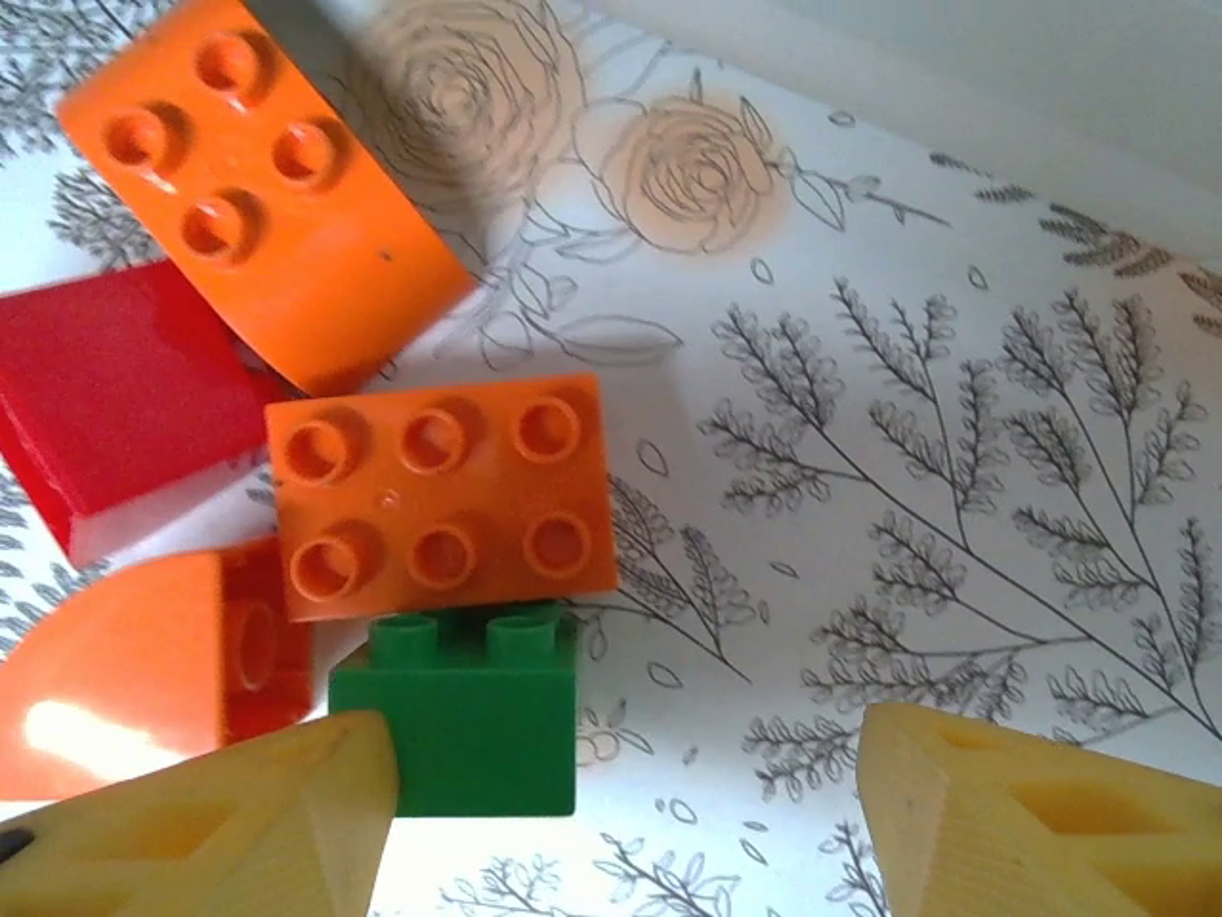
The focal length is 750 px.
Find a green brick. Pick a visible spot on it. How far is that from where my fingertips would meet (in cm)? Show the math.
Where the fingertips would meet: pixel (626, 742), depth ≈ 9.3 cm
Green brick: pixel (461, 717), depth ≈ 9.2 cm
Forward = object depth - fingertip depth = 9.2 - 9.3 = -0.1 cm
Right of the fingertips ≈ -2.0 cm
Down from the fingertips ≈ -0.3 cm
Total distance = sqrt(forward^2 + right^2 + down^2) = sqrt((-0.1)^2 + (-2.0)^2 + (-0.3)^2) = 2.0 cm
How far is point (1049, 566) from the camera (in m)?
0.13
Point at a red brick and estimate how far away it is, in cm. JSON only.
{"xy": [115, 409], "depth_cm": 10.1}
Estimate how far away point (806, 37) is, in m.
0.10
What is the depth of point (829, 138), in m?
0.13
